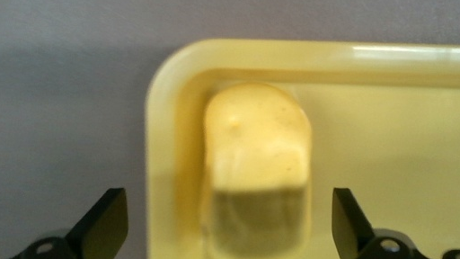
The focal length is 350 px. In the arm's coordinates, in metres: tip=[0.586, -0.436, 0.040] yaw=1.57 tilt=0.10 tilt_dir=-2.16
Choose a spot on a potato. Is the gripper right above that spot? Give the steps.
Potato: at (257, 171)
Where the gripper would land: (233, 202)
Offset right in the image ≈ 0.012 m
Offset up in the image ≈ 0.016 m
Image right, in the arm's axes = (cos(yaw), sin(yaw)) = (cos(1.57), sin(1.57)) = (0.001, 1.000)
Image up, in the arm's axes = (-sin(yaw), cos(yaw)) = (-1.000, 0.001)
Move = offset right × image right + offset up × image up = 0.012 × (0.001, 1.000) + 0.016 × (-1.000, 0.001) = (-0.016, 0.012) m
Target = tip + move = (0.586, -0.436) + (-0.016, 0.012) = (0.570, -0.424) m
Length of the move = √((-0.016)² + 0.012²) = 0.02000 m
Lined up (within 0.02 m)? 0.02000 ≥ 0.02, so no
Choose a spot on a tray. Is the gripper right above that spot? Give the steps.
Tray: at (411, 165)
Where the gripper would land: (233, 202)
Offset right in the image ≈ 0.099 m
Offset up in the image ≈ 0.009 m
Image right, in the arm's axes = (cos(yaw), sin(yaw)) = (cos(1.57), sin(1.57)) = (0.001, 1.000)
Image up, in the arm's axes = (-sin(yaw), cos(yaw)) = (-1.000, 0.001)
Move = offset right × image right + offset up × image up = 0.099 × (0.001, 1.000) + 0.009 × (-1.000, 0.001) = (-0.009, 0.099) m
Target = tip + move = (0.586, -0.436) + (-0.009, 0.099) = (0.577, -0.337) m
Length of the move = √((-0.009)² + 0.099²) = 0.099 m
Lined up (within 0.02 m)? 0.099 ≥ 0.02, so no
